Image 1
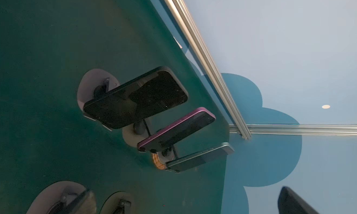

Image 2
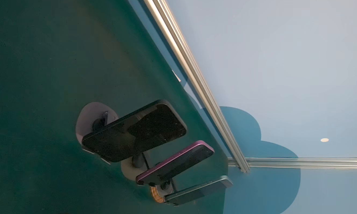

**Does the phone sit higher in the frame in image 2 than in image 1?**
no

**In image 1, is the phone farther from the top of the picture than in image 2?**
no

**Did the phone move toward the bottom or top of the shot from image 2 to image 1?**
top

